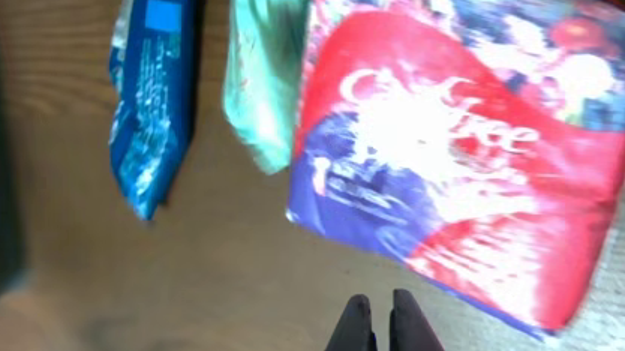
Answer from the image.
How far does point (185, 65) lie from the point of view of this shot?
The depth is 30.9 centimetres.
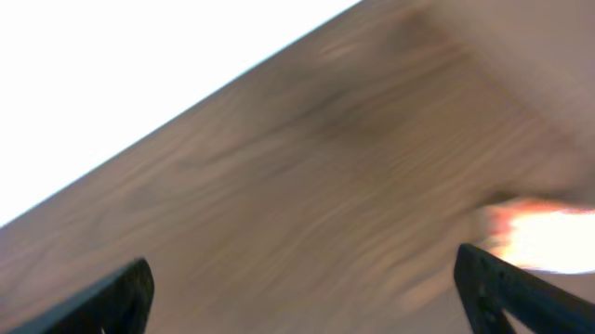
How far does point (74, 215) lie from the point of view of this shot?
The depth is 39.5 centimetres.
